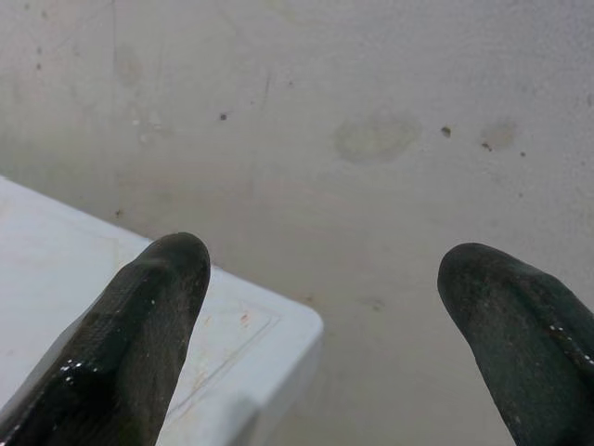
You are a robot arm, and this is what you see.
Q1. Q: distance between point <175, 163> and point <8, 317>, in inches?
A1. Around 11.2in.

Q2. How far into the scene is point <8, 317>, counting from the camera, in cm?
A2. I'd estimate 23.2cm.

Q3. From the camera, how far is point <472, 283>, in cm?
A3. 8.8cm or so.

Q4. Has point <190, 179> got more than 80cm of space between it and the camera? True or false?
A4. false

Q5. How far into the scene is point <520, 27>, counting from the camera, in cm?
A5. I'd estimate 27.8cm.

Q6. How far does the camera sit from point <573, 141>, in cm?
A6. The camera is 28.0cm from point <573, 141>.

